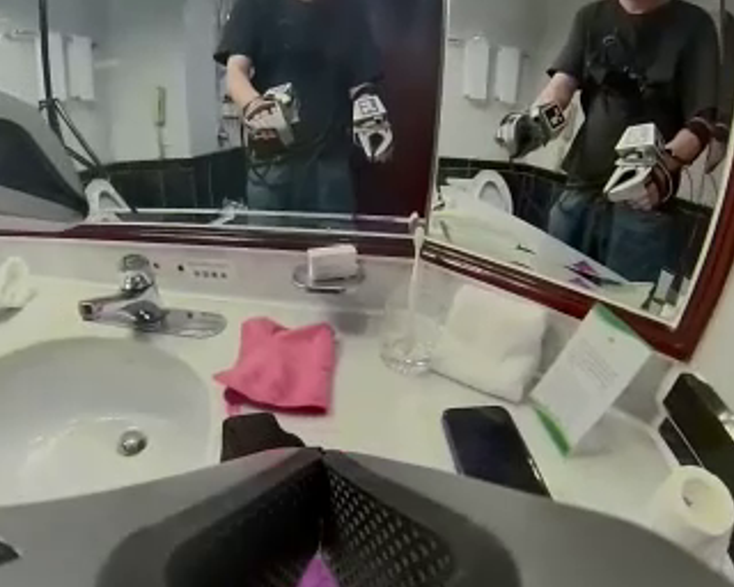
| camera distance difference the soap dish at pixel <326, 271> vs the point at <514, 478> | 0.19m |
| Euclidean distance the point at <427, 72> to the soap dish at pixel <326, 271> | 0.32m |
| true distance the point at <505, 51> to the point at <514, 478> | 2.50m |
